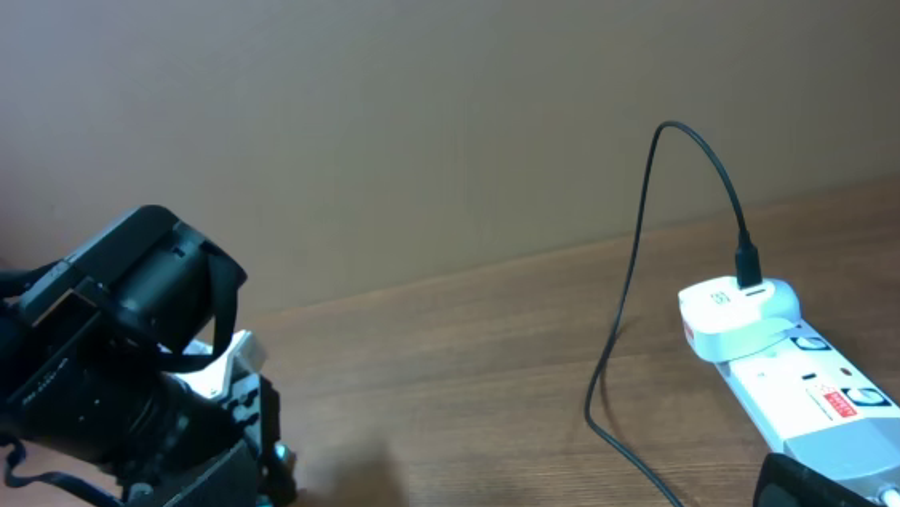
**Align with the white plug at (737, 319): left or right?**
The answer is right.

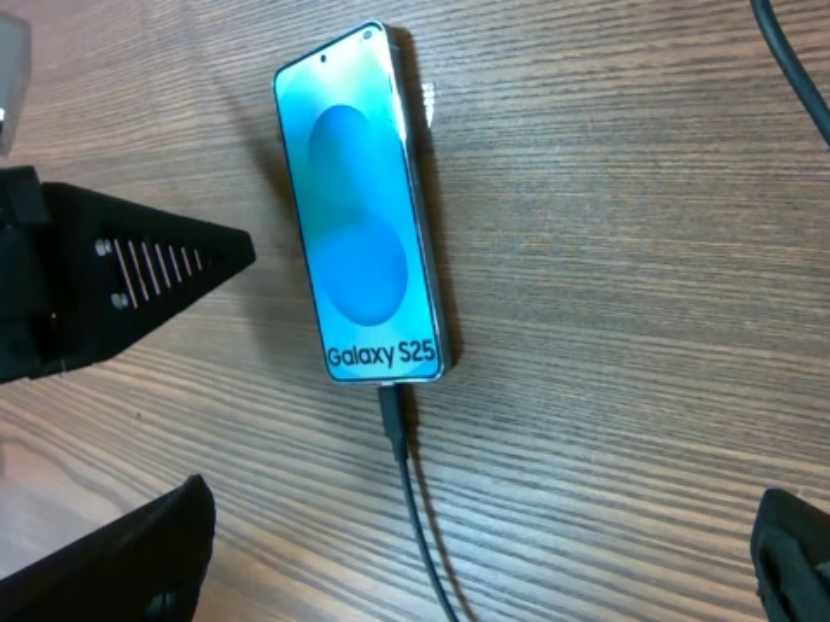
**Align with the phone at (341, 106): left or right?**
The answer is left.

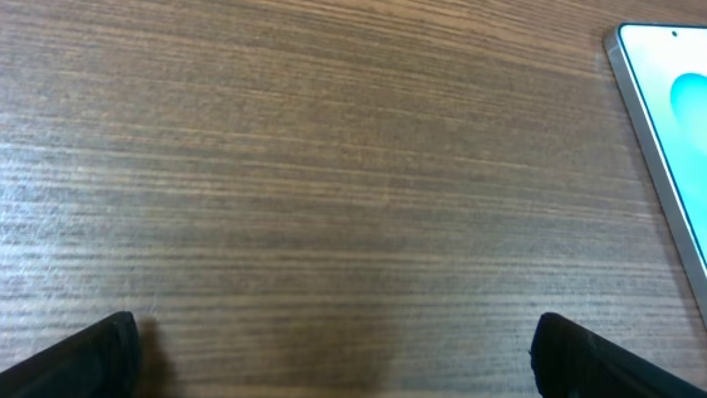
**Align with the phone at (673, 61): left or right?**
The answer is right.

